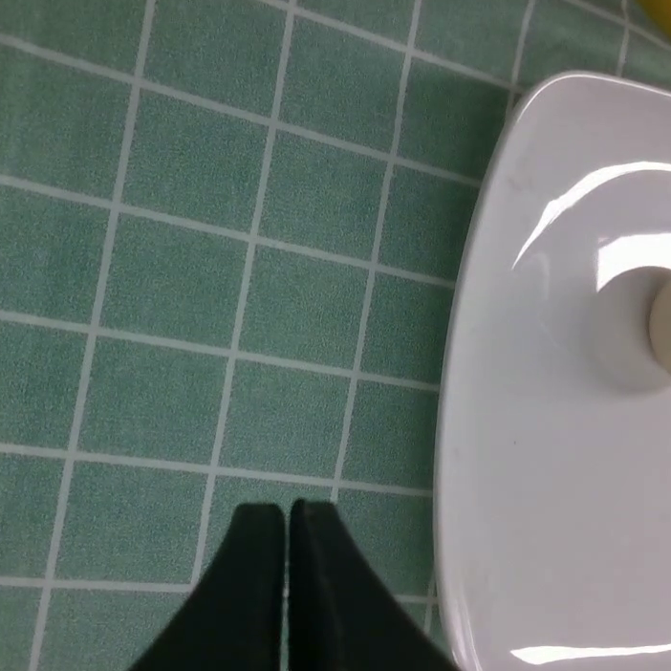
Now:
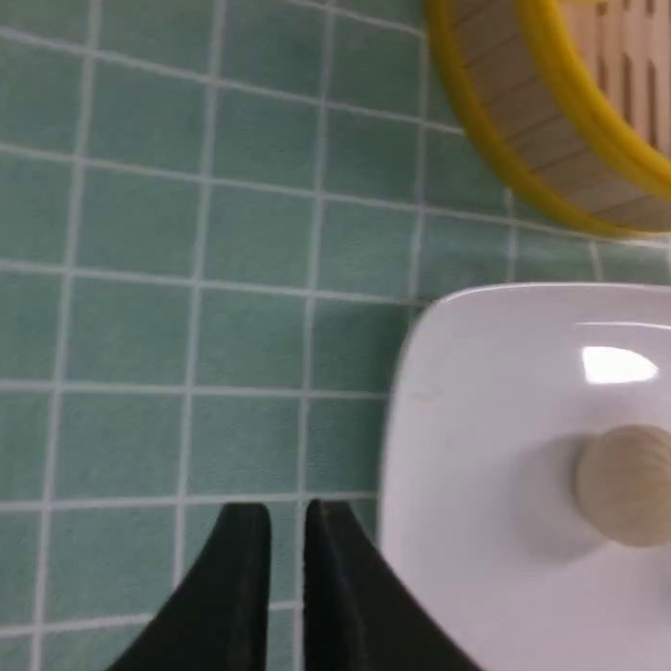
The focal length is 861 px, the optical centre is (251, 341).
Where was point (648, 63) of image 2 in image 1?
out of view
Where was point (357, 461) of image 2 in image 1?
[433, 244]
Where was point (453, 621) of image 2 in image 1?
[507, 429]
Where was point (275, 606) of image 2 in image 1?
[329, 377]
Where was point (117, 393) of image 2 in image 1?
[194, 110]
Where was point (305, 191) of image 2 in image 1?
out of view
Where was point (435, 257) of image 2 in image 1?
[542, 43]
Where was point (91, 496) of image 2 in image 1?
[153, 216]
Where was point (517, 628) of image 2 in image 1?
[569, 449]
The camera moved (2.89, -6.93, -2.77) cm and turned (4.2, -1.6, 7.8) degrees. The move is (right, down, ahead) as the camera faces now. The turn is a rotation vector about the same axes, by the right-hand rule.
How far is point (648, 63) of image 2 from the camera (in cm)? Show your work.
Match in image 1: out of view, so can't triangulate
Depth by eye ≈ 39.0 cm
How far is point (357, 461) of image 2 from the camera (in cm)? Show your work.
Match in image 1: (433, 244)
Lens distortion: small
Corrected for the turn = (433, 244) rotated by (-4.2, 1.6, -7.8) degrees = (446, 282)
Shift in y = 282 - 461 = -179 px
Pixels from centre = 282 - 341 = -59 px
Depth = (focal length × move down - pixels from centre × move ahead) / shift = (861 × (-6.93) - (-59) × (-2.77)) / (-179) = (-5966.73 - 163.43) / (-179) = -6130.16 / (-179) = 34.2 cm
